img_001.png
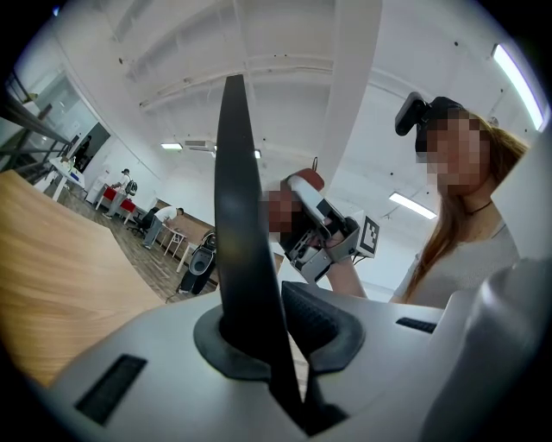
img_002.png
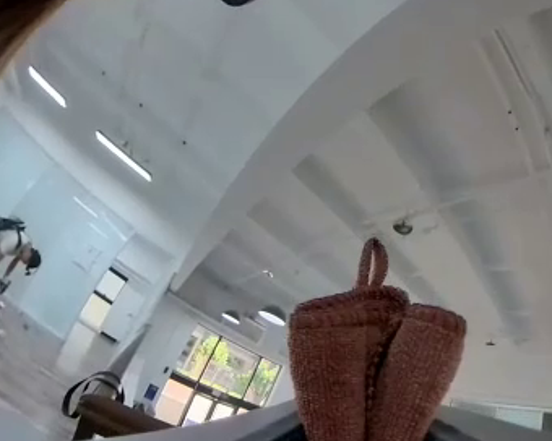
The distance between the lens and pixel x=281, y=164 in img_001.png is three hundred forty-seven centimetres.
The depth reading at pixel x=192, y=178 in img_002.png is five hundred forty-six centimetres.
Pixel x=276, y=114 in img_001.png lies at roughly two hundred twenty-seven centimetres from the camera.
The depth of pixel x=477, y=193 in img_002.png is two hundred twenty centimetres.
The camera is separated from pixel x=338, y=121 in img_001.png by eighty-seven centimetres.
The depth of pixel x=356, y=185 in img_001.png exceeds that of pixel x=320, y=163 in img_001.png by one hundred seventy centimetres.
